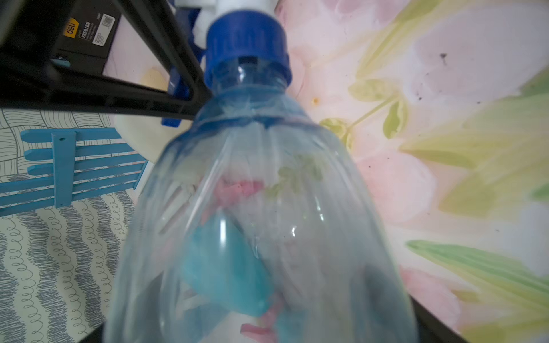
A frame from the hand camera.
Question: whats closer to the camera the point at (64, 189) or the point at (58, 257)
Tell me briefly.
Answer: Going with the point at (64, 189).

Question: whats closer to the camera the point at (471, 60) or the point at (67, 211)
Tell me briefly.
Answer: Going with the point at (471, 60).

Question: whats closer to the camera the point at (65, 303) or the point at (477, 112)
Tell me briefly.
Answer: Going with the point at (477, 112).

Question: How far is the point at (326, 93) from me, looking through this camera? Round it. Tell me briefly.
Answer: About 18 centimetres.

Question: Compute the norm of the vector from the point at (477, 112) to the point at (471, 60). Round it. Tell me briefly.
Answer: Roughly 3 centimetres in a straight line.

